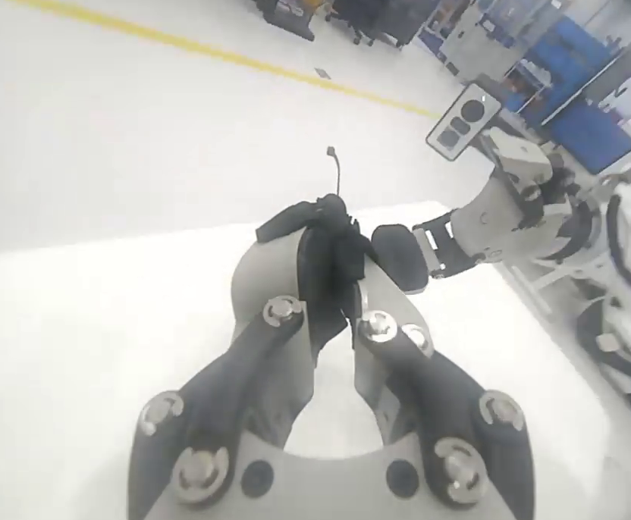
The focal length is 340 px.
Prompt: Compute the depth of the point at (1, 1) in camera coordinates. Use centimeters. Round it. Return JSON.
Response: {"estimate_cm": 139}

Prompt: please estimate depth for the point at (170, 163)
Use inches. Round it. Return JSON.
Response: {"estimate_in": 53}

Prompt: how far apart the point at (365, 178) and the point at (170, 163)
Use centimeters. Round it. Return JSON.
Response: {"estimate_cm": 109}

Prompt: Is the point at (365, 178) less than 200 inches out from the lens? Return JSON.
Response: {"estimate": true}

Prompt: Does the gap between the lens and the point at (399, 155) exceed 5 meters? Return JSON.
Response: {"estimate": false}

